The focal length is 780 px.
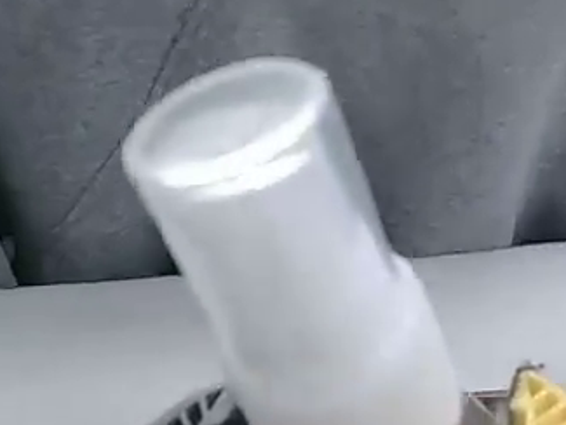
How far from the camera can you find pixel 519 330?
1.360 feet

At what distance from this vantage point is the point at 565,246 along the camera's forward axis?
18.90 inches

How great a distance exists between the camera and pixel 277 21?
1.270ft

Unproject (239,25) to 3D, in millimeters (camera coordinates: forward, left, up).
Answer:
(387, 21, 90)

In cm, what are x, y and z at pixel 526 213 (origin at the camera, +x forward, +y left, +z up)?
(47.7, -15.0, 0.0)

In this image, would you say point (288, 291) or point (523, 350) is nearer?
point (288, 291)

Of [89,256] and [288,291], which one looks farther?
[89,256]

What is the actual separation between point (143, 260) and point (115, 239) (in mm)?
21

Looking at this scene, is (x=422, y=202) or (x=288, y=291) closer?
(x=288, y=291)

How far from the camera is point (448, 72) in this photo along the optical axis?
0.410m

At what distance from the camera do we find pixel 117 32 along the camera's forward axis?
0.389 meters

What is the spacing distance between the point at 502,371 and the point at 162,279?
7.87 inches

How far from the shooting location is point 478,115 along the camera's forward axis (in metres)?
0.427

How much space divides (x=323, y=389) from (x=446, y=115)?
352mm

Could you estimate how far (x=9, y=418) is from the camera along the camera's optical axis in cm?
37.2

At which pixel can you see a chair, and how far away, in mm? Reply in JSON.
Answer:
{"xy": [408, 87], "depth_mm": 414}

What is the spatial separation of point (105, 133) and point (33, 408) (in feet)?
0.471

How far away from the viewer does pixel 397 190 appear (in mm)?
452
